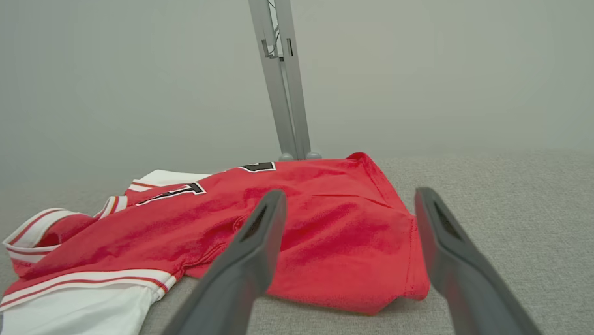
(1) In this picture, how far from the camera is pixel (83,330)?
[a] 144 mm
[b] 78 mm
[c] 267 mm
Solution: [c]
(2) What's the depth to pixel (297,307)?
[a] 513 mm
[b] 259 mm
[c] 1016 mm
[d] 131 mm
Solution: [b]
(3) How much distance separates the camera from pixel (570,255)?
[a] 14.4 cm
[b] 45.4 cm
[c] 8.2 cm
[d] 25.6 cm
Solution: [d]
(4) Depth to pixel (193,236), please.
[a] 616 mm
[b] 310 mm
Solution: [b]
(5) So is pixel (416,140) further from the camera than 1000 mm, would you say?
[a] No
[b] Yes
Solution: [a]
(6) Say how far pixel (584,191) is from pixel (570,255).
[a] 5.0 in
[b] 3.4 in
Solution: [a]
